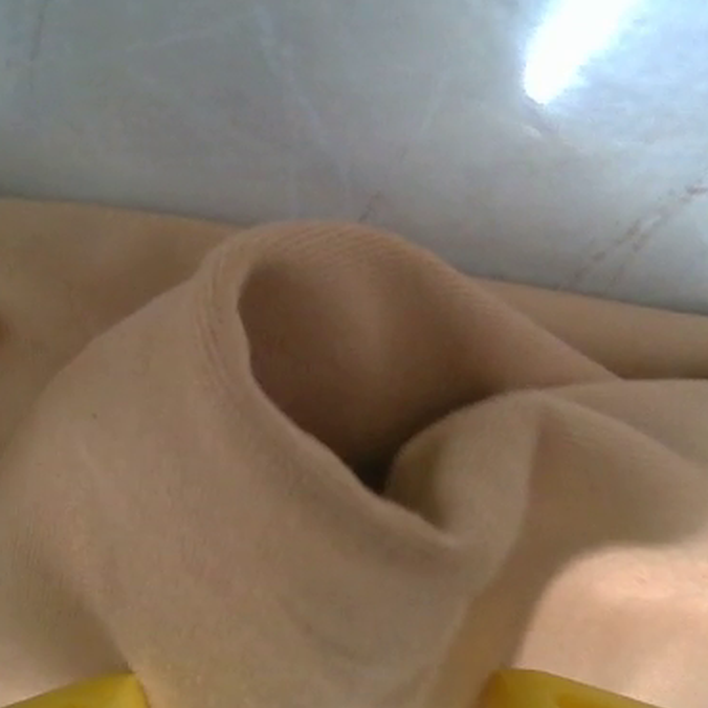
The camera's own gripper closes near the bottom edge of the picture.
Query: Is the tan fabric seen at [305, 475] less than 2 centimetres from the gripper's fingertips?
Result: no
